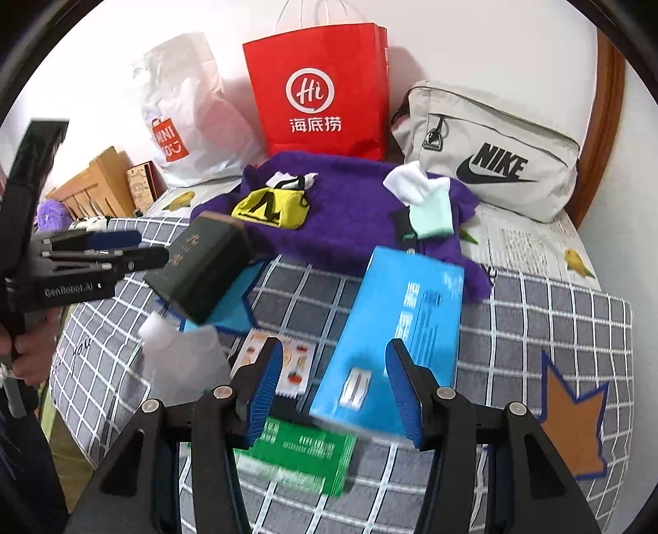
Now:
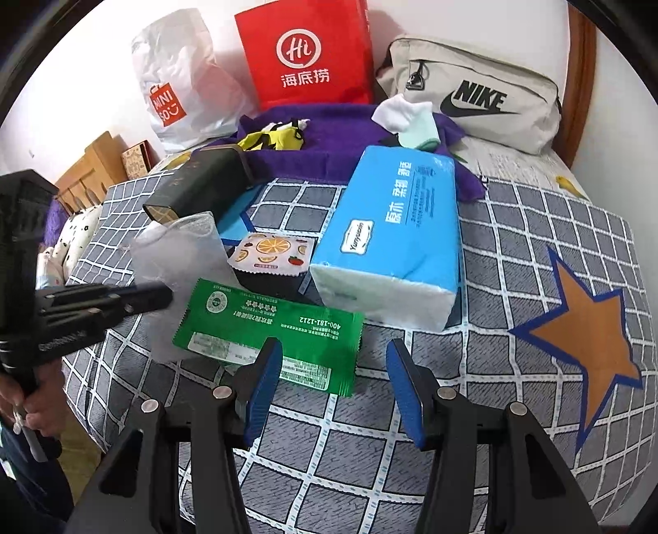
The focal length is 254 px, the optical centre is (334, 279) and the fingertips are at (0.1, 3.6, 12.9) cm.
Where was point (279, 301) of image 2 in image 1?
[282, 421]
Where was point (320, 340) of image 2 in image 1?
[317, 459]
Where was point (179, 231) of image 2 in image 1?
[185, 343]
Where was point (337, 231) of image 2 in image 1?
[337, 376]
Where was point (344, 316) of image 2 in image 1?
[338, 439]
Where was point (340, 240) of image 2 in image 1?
[339, 391]
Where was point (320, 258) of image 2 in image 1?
[321, 406]
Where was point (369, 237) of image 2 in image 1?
[367, 391]
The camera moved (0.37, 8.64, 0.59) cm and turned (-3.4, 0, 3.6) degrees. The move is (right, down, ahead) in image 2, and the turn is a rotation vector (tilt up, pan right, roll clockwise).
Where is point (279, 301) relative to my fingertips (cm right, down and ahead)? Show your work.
Match in image 1: (282, 421)
Lens distortion: too large to triangulate
Depth by eye ≈ 16.9 cm
Right of the camera = (x − centre x) × depth ÷ focal length = (279 − 334) × 16.9 ÷ 254 = -3.7 cm
Down from the camera = (y − centre y) × depth ÷ focal length = (301 − 279) × 16.9 ÷ 254 = 1.5 cm
From the fingertips = (right, down, depth) − fingertips = (-3.7, 1.5, 16.9) − (0.1, 3.6, 12.9) = (-3.8, -2.1, 4.0) cm
Is that point where the fingertips would close? no
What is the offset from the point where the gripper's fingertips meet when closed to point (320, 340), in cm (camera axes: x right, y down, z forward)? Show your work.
Match in image 1: (317, 459)
Lens distortion: too large to triangulate
Depth by eye ≈ 15.5 cm
Right of the camera = (x − centre x) × depth ÷ focal length = (320 − 334) × 15.5 ÷ 254 = -0.9 cm
Down from the camera = (y − centre y) × depth ÷ focal length = (340 − 279) × 15.5 ÷ 254 = 3.7 cm
From the fingertips = (right, down, depth) − fingertips = (-0.9, 3.7, 15.5) − (0.1, 3.6, 12.9) = (-1.0, 0.1, 2.6) cm
Is that point where the fingertips would close? no
